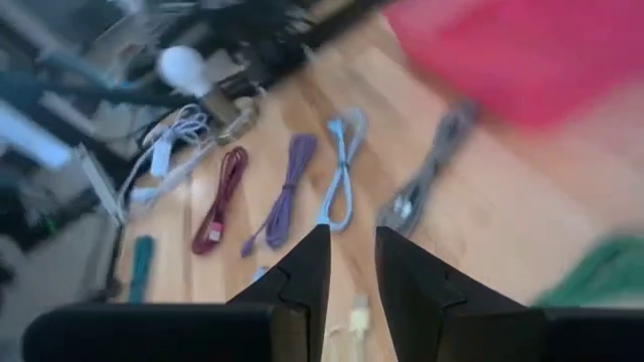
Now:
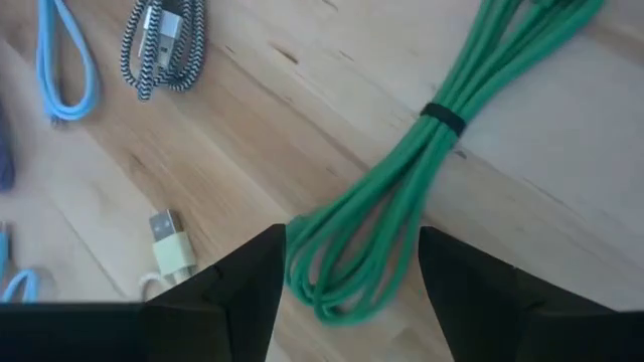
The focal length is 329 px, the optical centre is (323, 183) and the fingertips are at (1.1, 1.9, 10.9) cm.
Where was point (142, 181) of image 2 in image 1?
[354, 274]
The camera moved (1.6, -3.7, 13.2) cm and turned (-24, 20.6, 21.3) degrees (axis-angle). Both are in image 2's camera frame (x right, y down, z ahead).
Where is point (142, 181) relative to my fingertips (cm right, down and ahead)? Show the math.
In image 1: (354, 274)
Lens distortion: small
Corrected for the turn = (354, 274) rotated by (24, -20.6, -21.3) degrees = (241, 141)
Parallax in x = 241 - 142 = 99 px
Pixels from centre = 241 - 323 = -82 px
Depth = (focal length * move right - pixels from centre * move ahead) / parallax = (329 * 1.6 - (-82) * 13.2) / 99 = (526.4 - (-1082.4)) / 99 = 1608.8 / 99 = 16.3 cm
Right of the camera = (x - centre x) * depth / focal length = (142 - 323) * 16.3 / 329 = -9.0 cm
Down from the camera = (y - centre y) * depth / focal length = (181 - 183) * 16.3 / 329 = -0.1 cm
Offset = (right, down, depth) - fingertips = (-9.0, -0.1, 16.3) - (1.1, 1.9, 10.9) = (-10.1, -2.0, 5.4) cm
Would the fingertips close on that exact spot? no
